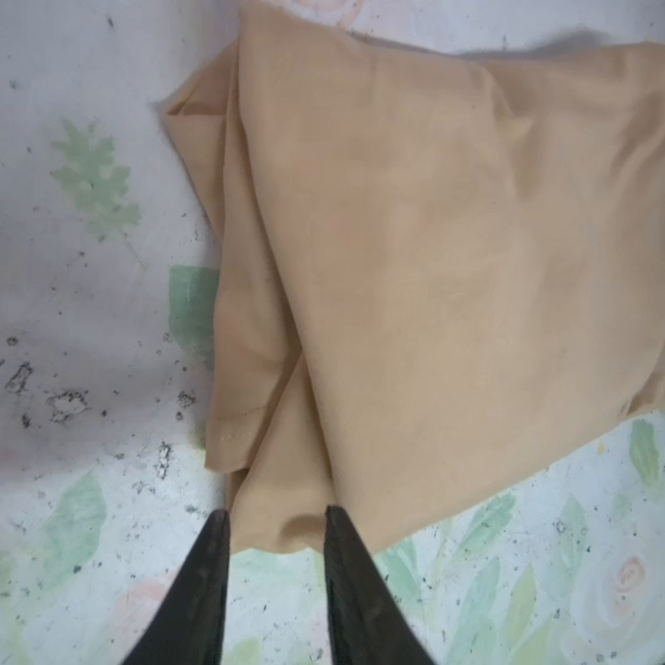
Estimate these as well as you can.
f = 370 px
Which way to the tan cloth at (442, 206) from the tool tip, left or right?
right

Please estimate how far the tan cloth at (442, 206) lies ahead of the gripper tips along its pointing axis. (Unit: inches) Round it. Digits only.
3

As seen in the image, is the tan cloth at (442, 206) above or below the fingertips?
above

